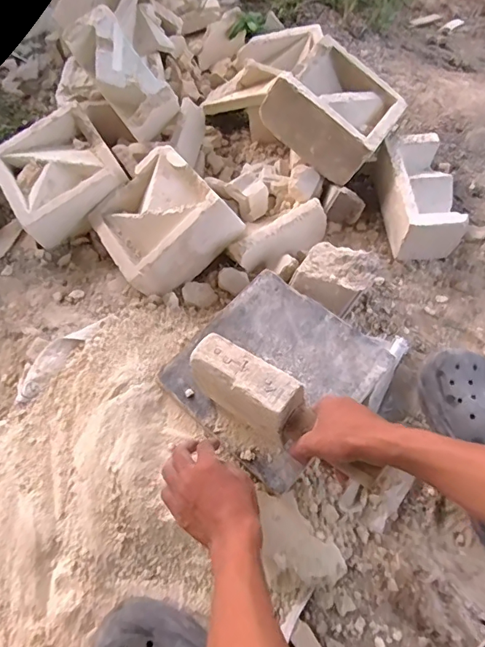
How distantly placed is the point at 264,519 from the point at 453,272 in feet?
1.70

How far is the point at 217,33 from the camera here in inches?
40.68

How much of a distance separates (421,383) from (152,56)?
0.84 metres

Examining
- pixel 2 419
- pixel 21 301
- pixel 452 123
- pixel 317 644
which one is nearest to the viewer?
pixel 317 644

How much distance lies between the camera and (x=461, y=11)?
1.44m

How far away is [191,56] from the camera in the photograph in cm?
103.2

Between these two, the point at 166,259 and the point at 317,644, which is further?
the point at 166,259

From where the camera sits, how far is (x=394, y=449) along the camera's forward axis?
430 mm

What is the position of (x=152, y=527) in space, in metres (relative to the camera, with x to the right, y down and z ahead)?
(-0.111, 0.252, 0.583)

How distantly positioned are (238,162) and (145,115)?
227mm

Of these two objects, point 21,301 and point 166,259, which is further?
point 21,301

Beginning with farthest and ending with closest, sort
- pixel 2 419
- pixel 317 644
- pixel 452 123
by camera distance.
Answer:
pixel 452 123
pixel 2 419
pixel 317 644

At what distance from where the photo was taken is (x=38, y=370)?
0.72m

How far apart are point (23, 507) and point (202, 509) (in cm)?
26.7

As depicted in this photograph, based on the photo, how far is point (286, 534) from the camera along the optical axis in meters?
0.58

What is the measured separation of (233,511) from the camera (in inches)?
18.72

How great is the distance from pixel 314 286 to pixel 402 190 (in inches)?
8.85

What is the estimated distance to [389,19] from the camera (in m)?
1.37

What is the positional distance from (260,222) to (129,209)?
0.771 ft

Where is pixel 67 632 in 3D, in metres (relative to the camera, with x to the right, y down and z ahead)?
(-0.200, 0.353, 0.545)

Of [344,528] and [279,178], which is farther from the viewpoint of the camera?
[279,178]

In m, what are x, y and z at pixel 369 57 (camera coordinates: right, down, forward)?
(0.288, -0.602, 1.037)

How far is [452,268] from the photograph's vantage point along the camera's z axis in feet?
2.62
